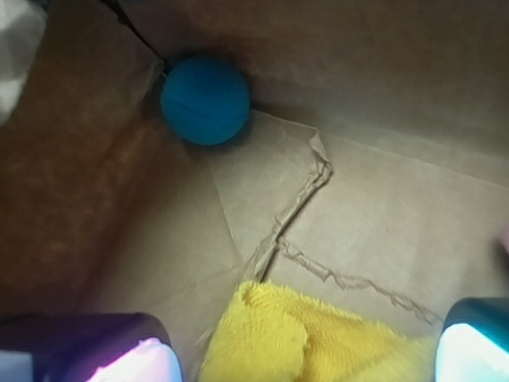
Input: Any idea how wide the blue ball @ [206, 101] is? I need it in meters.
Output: approximately 0.041 m
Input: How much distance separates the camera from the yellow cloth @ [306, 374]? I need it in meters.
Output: approximately 0.098 m
